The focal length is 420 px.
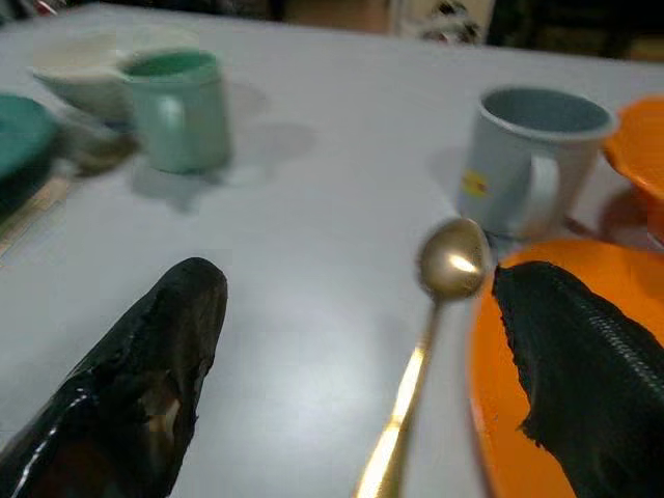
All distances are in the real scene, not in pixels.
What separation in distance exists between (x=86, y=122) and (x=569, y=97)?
0.42 meters

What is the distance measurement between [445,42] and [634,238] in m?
1.56

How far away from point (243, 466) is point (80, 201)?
0.24m

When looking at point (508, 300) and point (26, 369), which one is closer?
point (508, 300)

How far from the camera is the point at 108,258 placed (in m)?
0.27

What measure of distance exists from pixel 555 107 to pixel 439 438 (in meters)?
0.24

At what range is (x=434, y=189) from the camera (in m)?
0.34

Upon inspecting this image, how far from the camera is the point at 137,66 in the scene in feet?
1.11

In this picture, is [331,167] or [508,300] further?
[331,167]

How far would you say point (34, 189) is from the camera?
0.33 metres

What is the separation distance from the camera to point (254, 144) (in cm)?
38.8

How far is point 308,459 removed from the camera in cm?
18.0

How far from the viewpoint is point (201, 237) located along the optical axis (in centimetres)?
28.9

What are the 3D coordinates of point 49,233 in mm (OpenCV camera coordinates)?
(-195, -8, 290)

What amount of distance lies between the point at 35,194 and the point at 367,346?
0.28m

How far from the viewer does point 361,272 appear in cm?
26.4

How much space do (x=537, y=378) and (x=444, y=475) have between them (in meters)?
0.12

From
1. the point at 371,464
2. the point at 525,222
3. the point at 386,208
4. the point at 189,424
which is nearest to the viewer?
the point at 189,424

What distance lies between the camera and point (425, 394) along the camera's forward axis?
0.20m

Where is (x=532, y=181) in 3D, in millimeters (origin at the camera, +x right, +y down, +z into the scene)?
(117, -37, 241)

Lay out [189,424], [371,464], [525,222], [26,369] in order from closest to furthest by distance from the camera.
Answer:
1. [189,424]
2. [371,464]
3. [26,369]
4. [525,222]

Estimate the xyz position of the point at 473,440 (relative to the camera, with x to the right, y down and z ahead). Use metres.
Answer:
(0.063, 0.086, 0.184)

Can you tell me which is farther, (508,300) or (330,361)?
(330,361)
